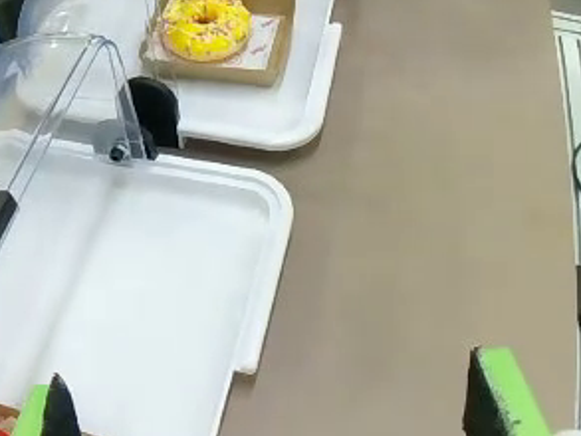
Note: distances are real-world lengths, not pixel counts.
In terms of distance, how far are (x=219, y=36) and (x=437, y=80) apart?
228 mm

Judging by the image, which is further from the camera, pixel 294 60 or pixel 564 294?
pixel 294 60

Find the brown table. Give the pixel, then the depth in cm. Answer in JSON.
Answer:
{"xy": [427, 185], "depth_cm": 64.3}

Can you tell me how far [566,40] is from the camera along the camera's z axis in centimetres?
99.8

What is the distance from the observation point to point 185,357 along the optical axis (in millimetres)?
530

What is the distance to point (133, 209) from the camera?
60.5 centimetres

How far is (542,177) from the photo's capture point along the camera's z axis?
0.66 metres

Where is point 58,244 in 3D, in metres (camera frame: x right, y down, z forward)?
(-0.194, 0.024, 0.581)

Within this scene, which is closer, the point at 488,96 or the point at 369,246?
the point at 369,246

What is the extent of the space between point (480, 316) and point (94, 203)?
34.1cm

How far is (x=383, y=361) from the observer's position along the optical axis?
54.4 cm

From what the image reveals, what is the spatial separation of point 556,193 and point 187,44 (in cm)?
38.7

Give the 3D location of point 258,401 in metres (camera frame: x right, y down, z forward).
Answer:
(-0.022, 0.136, 0.520)

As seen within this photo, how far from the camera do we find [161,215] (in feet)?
1.98

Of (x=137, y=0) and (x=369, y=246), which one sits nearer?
(x=137, y=0)

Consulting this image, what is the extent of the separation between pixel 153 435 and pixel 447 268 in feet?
0.90

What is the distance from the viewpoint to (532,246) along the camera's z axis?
0.61 meters

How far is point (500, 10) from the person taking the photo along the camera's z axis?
79.9 cm
